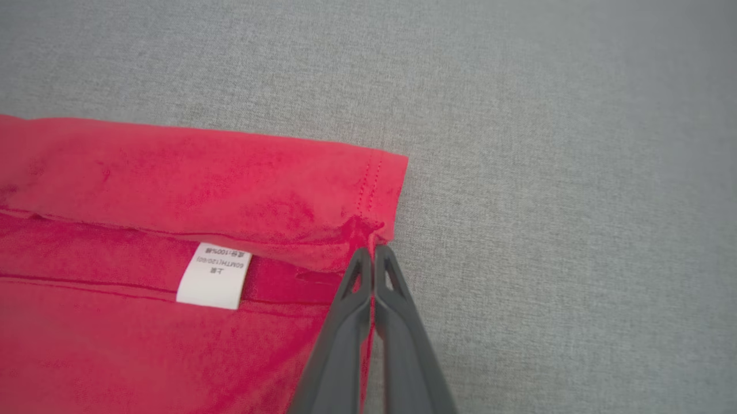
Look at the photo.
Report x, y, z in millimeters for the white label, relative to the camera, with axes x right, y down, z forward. (-64, 29, 119)
